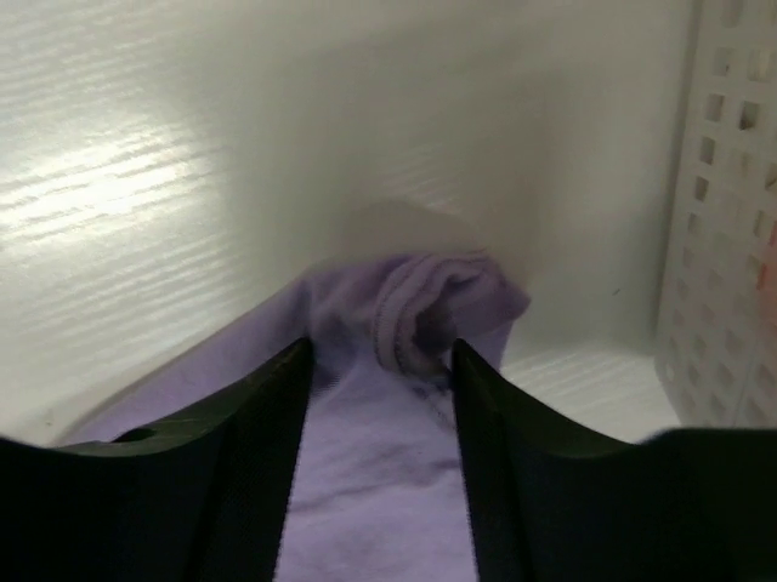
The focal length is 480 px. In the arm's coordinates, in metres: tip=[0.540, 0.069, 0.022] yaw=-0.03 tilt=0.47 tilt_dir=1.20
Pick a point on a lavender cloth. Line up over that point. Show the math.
Lavender cloth: pixel (379, 503)
Going straight down, the gripper lands at: (380, 348)
Error right in the picture ≈ -0.001 m
Error up in the picture ≈ -0.072 m
Picture right, in the arm's axes = (cos(yaw), sin(yaw)) = (cos(-0.03), sin(-0.03)) = (1.000, -0.030)
Picture up, in the arm's axes = (-sin(yaw), cos(yaw)) = (0.030, 1.000)
Move = error right × picture right + error up × picture up = -0.001 × (1.000, -0.030) + (-0.072) × (0.030, 1.000) = (-0.003, -0.072) m
Goal = tip + move = (0.540, 0.069) + (-0.003, -0.072) = (0.537, -0.003) m
Distance to move = √((-0.003)² + (-0.072)²) = 0.072 m
Lined up already (within 0.02 m)? 0.072 ≥ 0.02, so no
